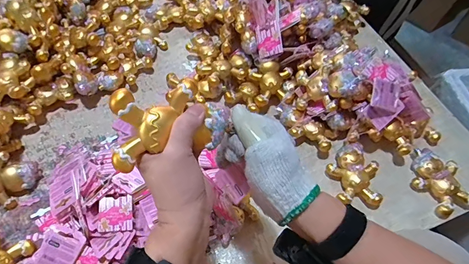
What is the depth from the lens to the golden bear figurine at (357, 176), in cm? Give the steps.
Opposite edges: (349, 142), (349, 203)
Real size across the line of sight ≈ 10.3 cm
Apparent size = 203 - 142 = 61 px
Focal length ≈ 320 px
Distance = focal length · real size / apparent size = 320 · 10.3 / 61 = 54.0 cm
